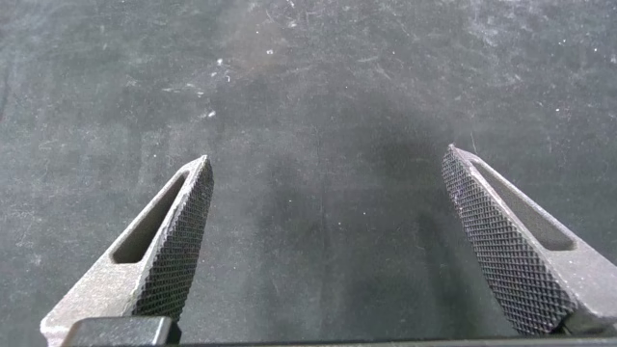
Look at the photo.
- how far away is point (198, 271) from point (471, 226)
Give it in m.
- Around 0.15 m, point to point.
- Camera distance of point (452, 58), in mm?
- 250 mm, roughly.
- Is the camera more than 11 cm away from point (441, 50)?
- yes
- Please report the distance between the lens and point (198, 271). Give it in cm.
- I'd estimate 18 cm.
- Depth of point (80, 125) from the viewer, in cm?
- Estimated at 23 cm.
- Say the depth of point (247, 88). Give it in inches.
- Roughly 9 in.
